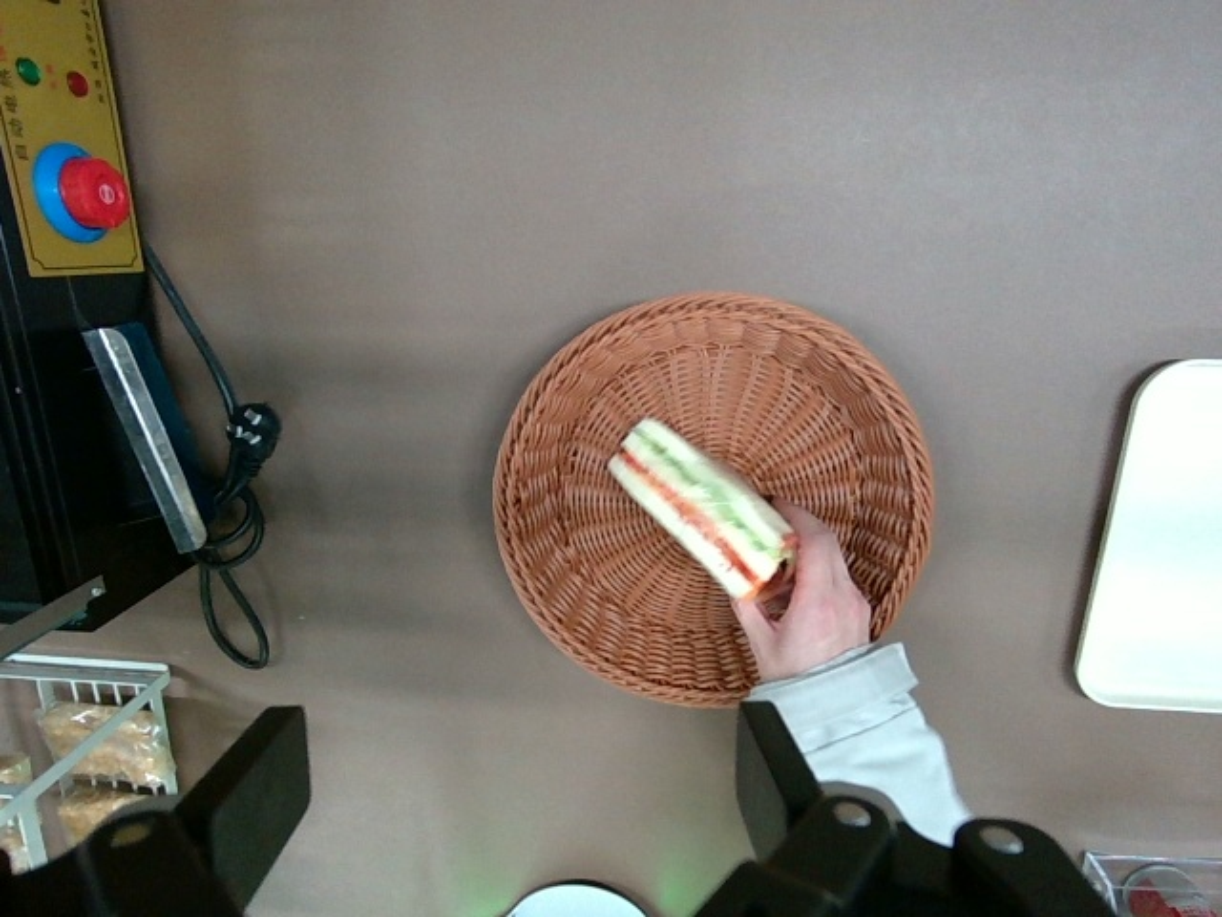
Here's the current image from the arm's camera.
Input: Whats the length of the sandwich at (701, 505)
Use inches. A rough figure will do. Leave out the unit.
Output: 6
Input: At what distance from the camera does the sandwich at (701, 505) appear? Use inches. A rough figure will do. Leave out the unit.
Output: 18
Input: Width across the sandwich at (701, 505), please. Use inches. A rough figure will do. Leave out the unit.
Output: 2
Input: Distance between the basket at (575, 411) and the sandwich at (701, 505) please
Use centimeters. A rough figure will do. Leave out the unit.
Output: 12
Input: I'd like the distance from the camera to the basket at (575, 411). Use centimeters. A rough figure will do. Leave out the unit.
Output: 52
